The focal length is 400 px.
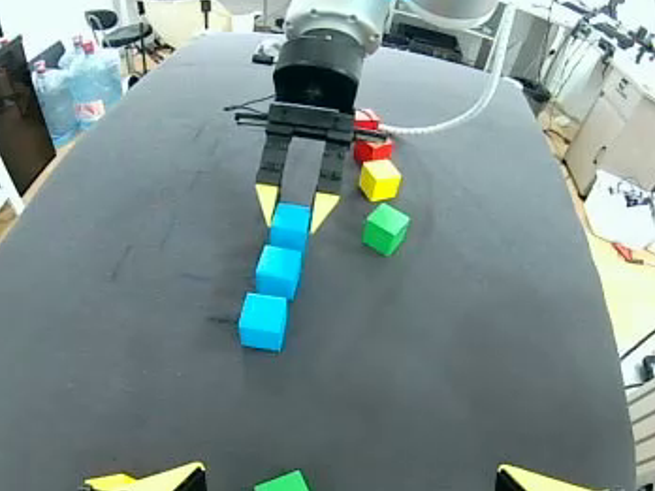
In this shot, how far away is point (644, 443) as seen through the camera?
458 millimetres

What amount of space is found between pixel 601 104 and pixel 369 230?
2034mm

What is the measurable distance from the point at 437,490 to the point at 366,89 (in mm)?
559

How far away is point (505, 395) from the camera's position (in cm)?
28.1

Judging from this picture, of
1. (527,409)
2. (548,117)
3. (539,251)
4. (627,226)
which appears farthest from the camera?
(548,117)

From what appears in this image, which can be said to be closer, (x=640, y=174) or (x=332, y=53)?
(x=332, y=53)

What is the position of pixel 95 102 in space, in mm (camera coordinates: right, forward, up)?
(-1220, 1761, 824)

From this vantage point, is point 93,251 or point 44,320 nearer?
point 44,320

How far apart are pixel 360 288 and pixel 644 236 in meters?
1.972

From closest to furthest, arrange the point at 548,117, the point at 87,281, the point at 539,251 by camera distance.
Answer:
the point at 87,281
the point at 539,251
the point at 548,117

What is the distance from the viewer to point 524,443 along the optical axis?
0.254 m

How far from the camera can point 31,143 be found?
1495 millimetres

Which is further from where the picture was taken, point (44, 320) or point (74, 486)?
point (44, 320)

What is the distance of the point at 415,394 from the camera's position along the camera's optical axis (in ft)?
0.909

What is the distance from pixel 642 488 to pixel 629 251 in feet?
4.272

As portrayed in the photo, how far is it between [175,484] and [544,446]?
0.292m

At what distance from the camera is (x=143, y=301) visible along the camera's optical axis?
0.310 m

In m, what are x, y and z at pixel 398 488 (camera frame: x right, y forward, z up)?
(0.047, 0.228, -0.162)

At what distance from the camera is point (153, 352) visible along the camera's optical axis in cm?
28.1

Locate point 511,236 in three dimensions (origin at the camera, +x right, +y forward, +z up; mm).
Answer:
(201, 408, 17)

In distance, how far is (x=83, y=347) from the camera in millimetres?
276

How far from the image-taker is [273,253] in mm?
318
